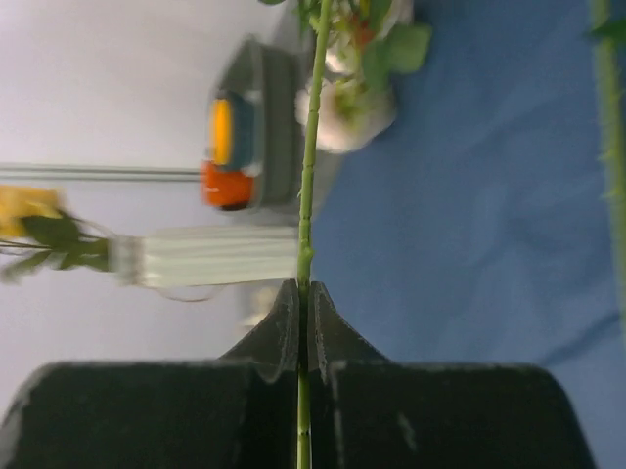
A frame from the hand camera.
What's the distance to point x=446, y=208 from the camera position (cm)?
Roughly 28.7 cm from the viewpoint.
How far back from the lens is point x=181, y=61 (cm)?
Maybe 68.6 cm.
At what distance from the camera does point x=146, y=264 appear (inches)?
Looks like 18.7 in.
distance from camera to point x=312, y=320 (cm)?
Depth: 10.1 cm.
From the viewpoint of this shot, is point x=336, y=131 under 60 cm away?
yes
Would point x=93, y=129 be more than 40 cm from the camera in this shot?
yes
